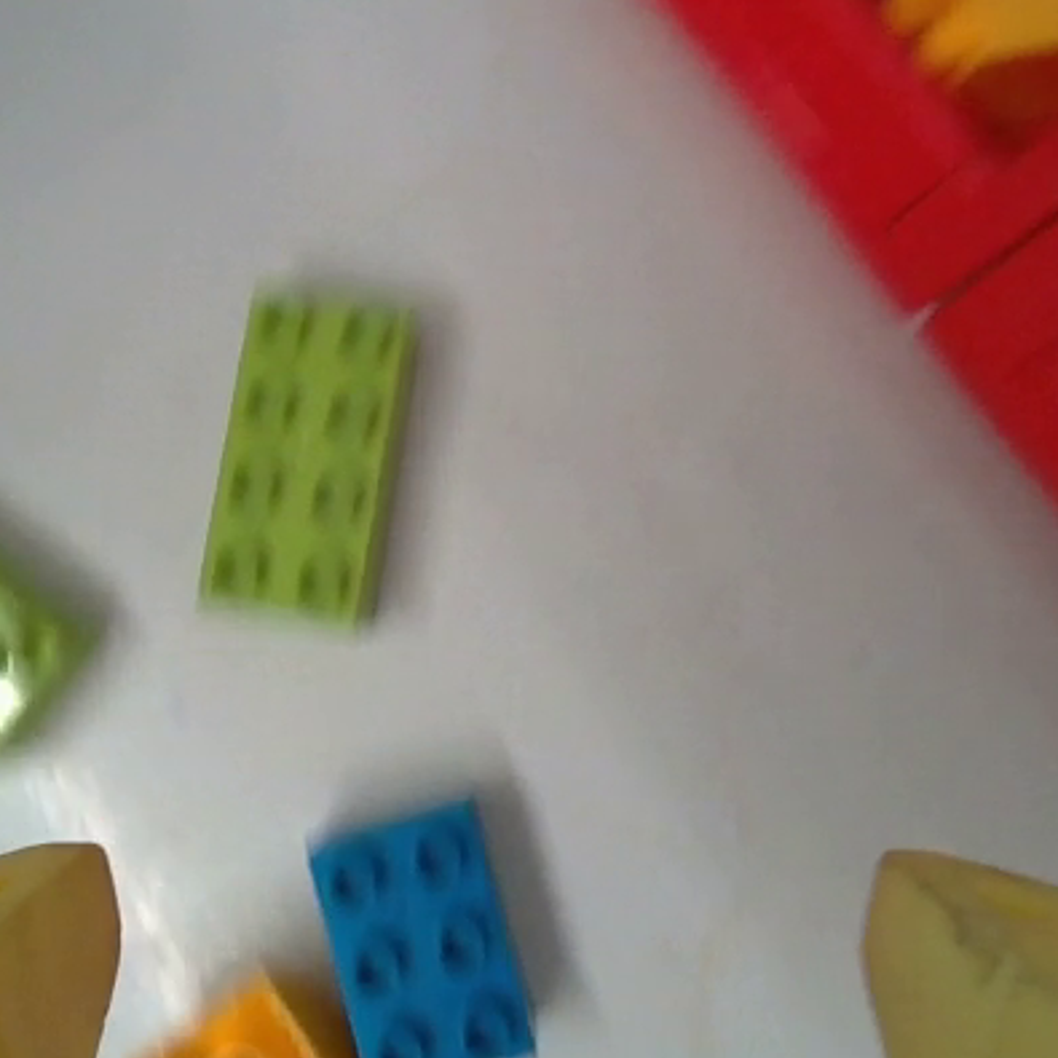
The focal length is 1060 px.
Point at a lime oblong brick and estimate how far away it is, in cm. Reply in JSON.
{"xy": [328, 360], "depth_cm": 20.4}
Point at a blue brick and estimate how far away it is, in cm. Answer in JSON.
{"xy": [435, 989], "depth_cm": 19.2}
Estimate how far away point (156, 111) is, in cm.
23.1
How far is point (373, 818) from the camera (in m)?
0.214
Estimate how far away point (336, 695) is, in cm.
21.7
